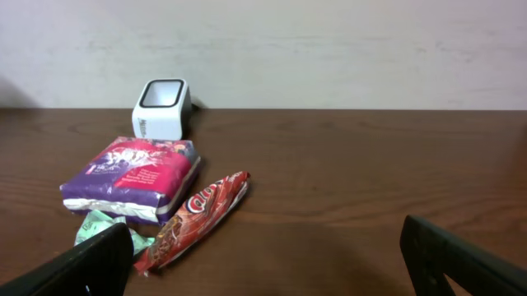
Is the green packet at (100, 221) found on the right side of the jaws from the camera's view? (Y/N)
N
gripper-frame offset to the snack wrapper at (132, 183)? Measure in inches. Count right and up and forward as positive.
[-5.7, -3.6, 7.2]
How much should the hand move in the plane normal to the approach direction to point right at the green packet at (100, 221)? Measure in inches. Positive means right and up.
[-6.8, -4.7]
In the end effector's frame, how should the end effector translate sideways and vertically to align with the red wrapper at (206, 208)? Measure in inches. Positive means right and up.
[-2.5, -4.6]
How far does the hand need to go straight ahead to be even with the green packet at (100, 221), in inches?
6.0
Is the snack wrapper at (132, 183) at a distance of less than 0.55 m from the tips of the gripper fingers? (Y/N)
Y
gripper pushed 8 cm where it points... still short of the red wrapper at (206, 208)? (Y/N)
Y
